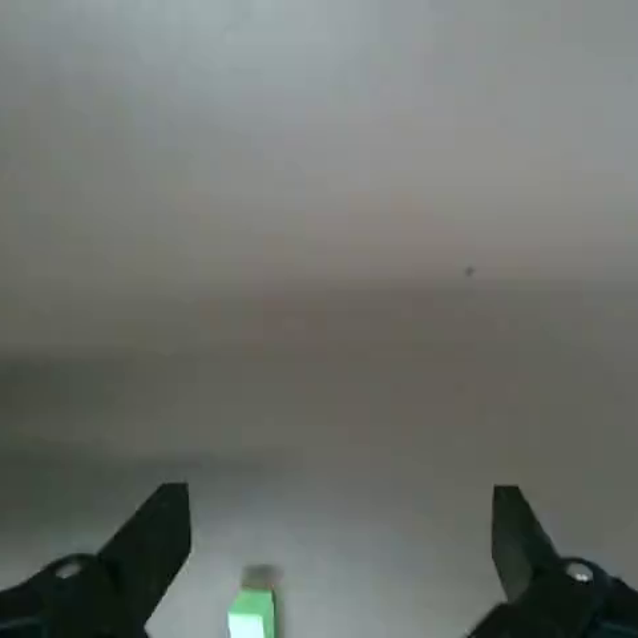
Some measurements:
The displacement from the fingertips to the green cube at (251, 616) in the end-effector frame is 62 mm to the left, 132 mm down and 120 mm forward.
